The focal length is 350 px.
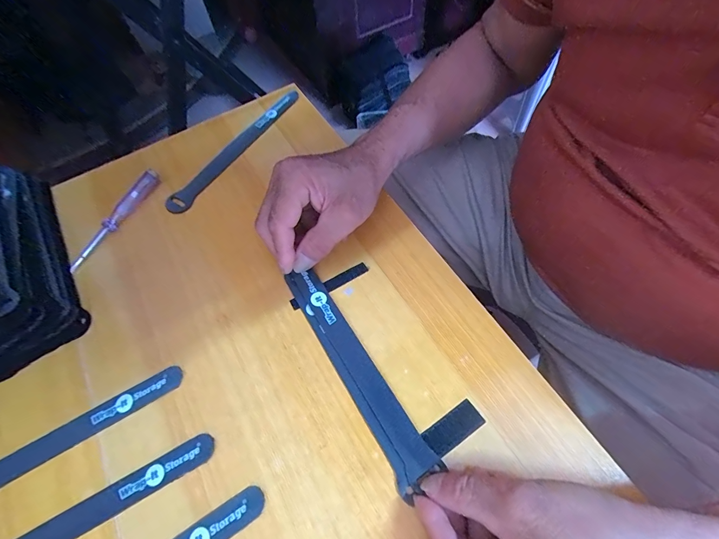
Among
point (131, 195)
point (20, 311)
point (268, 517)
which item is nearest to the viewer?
point (268, 517)

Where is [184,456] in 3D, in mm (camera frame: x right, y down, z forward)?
(-122, 130, 245)

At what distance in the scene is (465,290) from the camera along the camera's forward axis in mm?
295

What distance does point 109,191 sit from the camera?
0.42 meters

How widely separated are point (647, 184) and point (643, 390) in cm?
18.6

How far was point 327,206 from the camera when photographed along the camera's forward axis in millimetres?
279

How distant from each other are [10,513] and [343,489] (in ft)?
0.74

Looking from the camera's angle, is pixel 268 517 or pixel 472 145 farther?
pixel 472 145

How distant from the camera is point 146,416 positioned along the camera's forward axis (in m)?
0.26

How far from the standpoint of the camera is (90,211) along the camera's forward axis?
434 mm

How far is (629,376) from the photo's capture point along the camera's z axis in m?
0.32

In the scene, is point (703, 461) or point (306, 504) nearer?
point (306, 504)

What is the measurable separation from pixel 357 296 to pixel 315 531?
0.16 meters

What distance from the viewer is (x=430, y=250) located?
31.3 cm

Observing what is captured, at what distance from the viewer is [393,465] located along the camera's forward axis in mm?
237

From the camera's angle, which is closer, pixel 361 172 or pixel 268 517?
pixel 268 517

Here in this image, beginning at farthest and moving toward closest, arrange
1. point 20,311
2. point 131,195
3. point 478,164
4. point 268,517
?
1. point 478,164
2. point 131,195
3. point 20,311
4. point 268,517

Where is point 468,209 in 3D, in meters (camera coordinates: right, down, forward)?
(0.132, -0.073, 0.429)

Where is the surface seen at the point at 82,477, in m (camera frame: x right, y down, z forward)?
(-0.193, 0.145, 0.245)

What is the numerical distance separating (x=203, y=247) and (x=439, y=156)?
0.967 ft

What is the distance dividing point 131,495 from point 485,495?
22.9 cm

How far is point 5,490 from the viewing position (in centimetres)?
24.3

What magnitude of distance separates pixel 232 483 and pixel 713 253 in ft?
1.13
